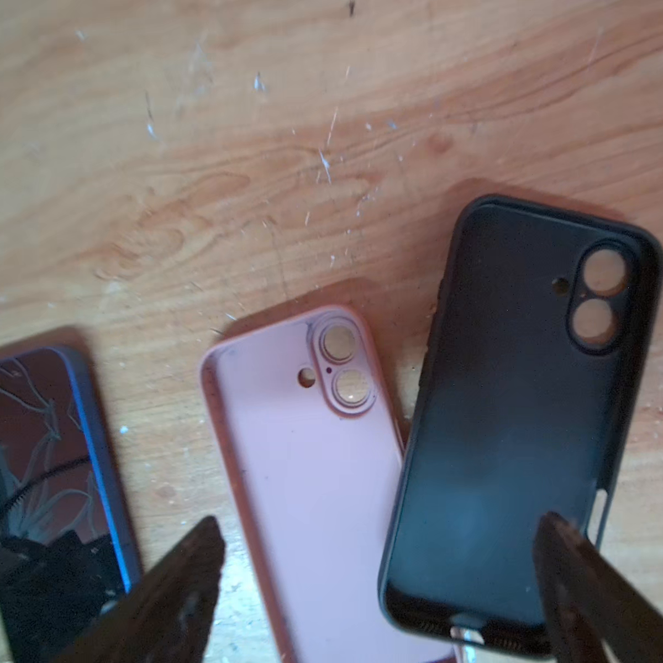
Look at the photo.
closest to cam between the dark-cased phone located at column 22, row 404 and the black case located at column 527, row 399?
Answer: black case
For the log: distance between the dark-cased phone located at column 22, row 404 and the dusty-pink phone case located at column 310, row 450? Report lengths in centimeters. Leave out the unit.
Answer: 13.2
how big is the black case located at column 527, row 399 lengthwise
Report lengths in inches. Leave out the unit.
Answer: 6.1
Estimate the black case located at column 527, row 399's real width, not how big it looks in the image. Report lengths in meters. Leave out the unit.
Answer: 0.077
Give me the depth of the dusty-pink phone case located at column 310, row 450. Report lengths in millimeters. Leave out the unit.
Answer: 157
